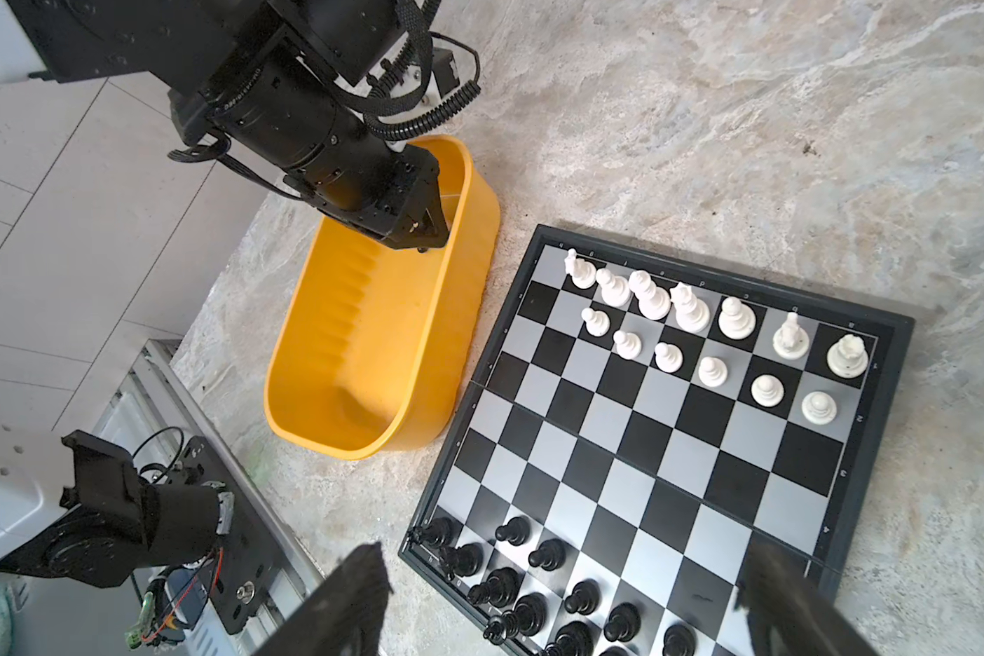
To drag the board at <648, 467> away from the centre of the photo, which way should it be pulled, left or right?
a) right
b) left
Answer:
a)
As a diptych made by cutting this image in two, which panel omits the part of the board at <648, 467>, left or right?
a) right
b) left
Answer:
b)
